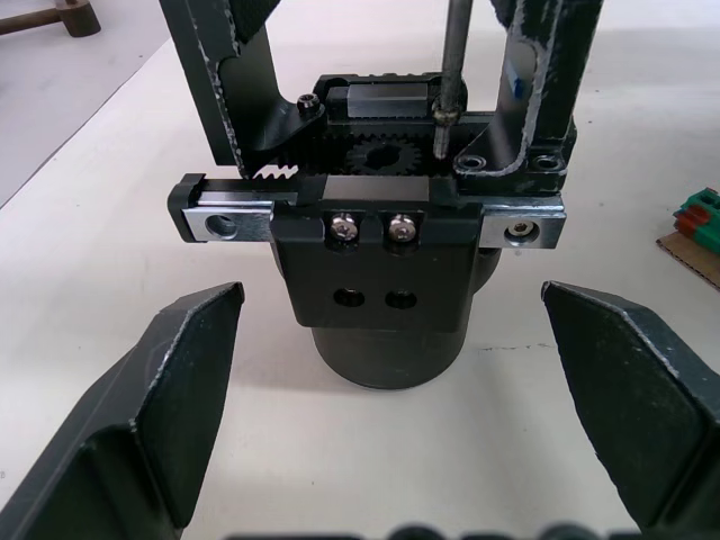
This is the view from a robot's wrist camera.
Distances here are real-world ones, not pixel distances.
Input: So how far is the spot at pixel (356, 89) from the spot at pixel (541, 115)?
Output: 4.8 centimetres.
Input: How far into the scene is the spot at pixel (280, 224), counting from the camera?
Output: 7.7 centimetres.
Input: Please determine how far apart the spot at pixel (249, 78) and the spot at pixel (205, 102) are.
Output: 1.1 centimetres.
